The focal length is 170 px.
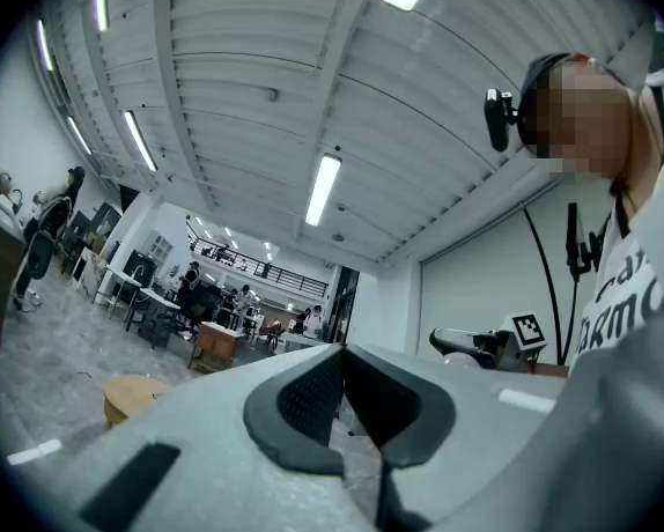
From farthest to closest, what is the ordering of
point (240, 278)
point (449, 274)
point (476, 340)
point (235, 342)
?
point (240, 278)
point (235, 342)
point (449, 274)
point (476, 340)

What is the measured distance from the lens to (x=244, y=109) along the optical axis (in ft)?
4.491

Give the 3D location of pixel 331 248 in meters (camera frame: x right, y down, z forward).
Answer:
(-0.014, -0.379, 3.634)

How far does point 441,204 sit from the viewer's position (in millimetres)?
1915

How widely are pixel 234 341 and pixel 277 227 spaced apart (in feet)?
7.414

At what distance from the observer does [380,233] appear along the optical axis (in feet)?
9.204

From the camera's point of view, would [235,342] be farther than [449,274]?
Yes

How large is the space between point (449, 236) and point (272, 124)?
8.302 feet

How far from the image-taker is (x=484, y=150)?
1128 millimetres

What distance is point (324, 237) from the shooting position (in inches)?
133.54

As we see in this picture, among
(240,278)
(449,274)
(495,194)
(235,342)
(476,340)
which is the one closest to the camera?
(476,340)

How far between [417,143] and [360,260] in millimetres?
2619

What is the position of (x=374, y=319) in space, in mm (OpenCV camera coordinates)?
(826, 1073, 3308)

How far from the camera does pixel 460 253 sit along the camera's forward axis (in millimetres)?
1982

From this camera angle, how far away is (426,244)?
232.9 cm

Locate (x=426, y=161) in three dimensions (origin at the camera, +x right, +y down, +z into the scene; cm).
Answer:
(97.6, -109.3, 148.5)

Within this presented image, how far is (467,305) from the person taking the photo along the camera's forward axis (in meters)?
1.681

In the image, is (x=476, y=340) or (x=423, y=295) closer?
(x=476, y=340)

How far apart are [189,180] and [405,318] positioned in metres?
4.553

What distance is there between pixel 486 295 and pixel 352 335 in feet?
10.405

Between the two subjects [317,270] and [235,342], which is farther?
[317,270]

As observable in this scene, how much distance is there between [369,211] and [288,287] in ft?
12.974

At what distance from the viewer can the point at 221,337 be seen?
235.6cm
